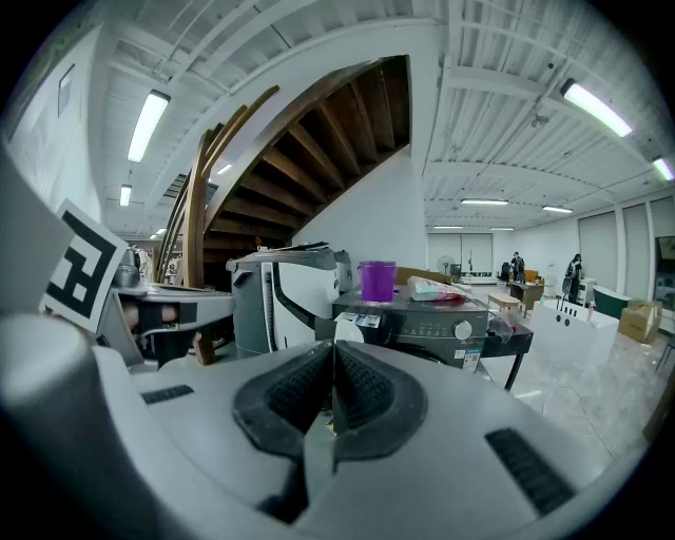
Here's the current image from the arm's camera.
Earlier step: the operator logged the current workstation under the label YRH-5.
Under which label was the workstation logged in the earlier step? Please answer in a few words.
Label YRH-5
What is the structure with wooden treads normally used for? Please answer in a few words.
Moving between floors
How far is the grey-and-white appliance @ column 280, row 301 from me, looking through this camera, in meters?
0.845 metres
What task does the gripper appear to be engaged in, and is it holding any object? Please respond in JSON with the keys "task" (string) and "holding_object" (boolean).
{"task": "approaching items on top of an appliance with an empty gripper", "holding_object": false}
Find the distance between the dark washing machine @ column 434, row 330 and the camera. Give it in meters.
0.482 metres
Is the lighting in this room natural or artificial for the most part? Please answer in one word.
Artificial
